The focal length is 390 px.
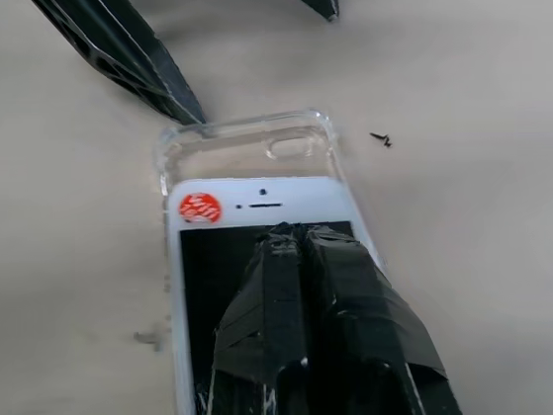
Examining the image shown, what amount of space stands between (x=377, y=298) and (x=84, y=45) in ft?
0.343

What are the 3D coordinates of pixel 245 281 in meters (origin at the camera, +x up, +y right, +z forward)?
(-0.014, -0.006, 0.074)

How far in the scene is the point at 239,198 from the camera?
118 mm

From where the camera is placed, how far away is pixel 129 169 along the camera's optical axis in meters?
0.124

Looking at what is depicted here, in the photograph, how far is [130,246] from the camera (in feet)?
0.371

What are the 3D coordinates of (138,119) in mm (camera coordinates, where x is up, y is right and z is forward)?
(30, -47, 131)

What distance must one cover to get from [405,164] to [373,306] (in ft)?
0.291

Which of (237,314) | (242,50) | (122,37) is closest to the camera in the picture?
(237,314)

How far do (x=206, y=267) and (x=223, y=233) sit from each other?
12 millimetres

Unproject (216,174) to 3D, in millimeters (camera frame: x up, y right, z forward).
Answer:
(11, -20, 130)

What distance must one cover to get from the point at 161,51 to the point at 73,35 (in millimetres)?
25

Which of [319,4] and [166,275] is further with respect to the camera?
[319,4]

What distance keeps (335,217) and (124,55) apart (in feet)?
0.255

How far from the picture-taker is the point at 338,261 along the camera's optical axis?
0.072 metres

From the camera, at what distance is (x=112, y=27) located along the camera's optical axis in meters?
0.107

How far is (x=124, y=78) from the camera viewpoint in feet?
0.379

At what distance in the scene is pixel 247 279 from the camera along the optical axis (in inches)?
2.83

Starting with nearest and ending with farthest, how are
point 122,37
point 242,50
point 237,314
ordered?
1. point 237,314
2. point 122,37
3. point 242,50

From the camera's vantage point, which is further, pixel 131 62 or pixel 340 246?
pixel 131 62

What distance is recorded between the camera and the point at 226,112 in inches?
5.44

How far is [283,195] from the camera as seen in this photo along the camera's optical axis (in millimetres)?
122

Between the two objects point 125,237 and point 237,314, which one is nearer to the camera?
point 237,314

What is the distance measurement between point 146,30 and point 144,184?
0.151 feet
